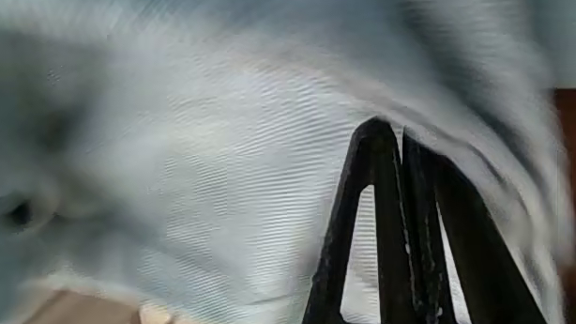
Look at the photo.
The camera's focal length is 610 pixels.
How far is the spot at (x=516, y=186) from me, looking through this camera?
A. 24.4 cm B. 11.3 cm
B.
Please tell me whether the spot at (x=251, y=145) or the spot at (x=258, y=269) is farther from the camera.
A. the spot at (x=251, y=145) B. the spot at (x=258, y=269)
B.
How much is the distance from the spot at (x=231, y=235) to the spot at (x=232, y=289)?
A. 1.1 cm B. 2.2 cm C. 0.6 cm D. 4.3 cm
B.
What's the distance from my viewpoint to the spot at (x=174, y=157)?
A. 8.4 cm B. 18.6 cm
B.
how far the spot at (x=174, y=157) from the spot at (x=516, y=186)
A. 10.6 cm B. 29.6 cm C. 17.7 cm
A.
